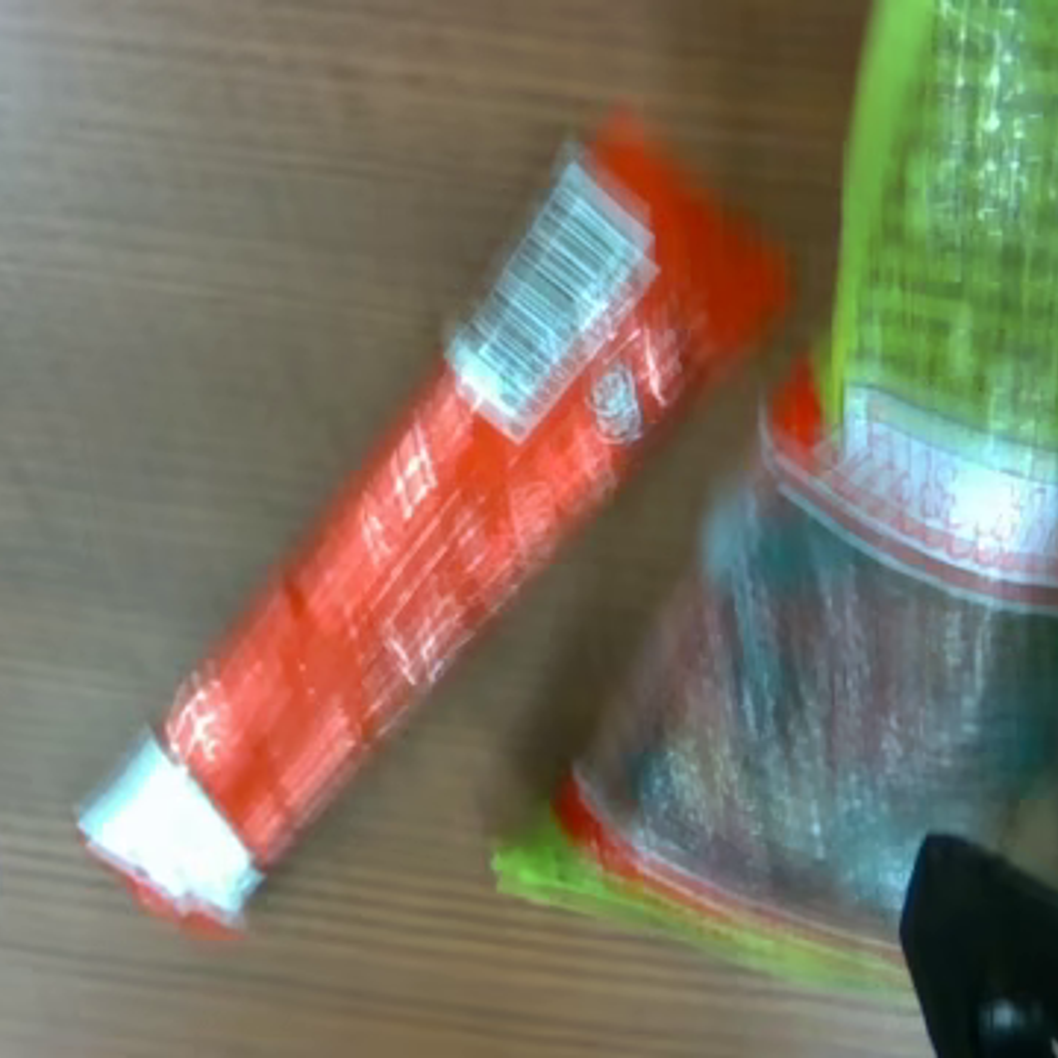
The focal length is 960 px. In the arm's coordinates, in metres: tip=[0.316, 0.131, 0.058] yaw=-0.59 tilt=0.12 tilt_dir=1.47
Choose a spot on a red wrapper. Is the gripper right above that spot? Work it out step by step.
Red wrapper: pixel (642, 289)
Going straight down, the gripper lands at: (471, 617)
Gap right in the image: about 0.024 m
Gap up in the image: about 0.052 m
Image right, in the arm's axes = (cos(yaw), sin(yaw)) = (cos(-0.59), sin(-0.59)) = (0.831, -0.556)
Image up, in the arm's axes = (-sin(yaw), cos(yaw)) = (0.556, 0.831)
Move = gap right * image right + gap up * image up = 0.024 * (0.831, -0.556) + 0.052 * (0.556, 0.831) = (0.049, 0.030) m
Target = tip + move = (0.316, 0.131) + (0.049, 0.030) = (0.365, 0.161) m
Distance to move = sqrt(0.049^2 + 0.030^2) = 0.057 m
Lined up (within 0.02 m)? 0.057 >= 0.02, so no
